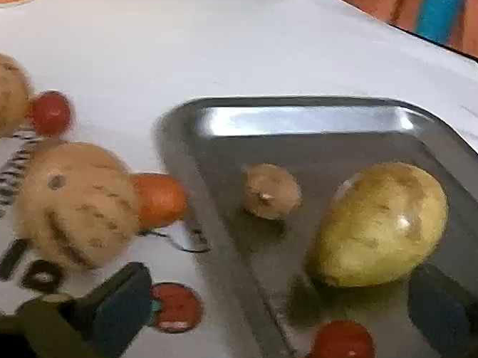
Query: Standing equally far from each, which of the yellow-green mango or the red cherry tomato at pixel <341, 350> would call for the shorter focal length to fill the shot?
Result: the yellow-green mango
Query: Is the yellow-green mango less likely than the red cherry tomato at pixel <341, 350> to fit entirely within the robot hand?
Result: yes
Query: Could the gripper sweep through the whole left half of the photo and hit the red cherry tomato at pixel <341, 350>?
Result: no
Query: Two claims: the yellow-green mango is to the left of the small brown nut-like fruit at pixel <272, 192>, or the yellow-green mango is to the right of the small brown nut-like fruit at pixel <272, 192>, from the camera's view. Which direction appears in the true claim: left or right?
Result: right
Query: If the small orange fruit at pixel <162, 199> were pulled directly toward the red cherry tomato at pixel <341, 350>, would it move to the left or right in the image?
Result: right
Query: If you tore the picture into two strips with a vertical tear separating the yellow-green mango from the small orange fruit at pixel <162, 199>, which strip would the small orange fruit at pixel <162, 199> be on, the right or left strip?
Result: left
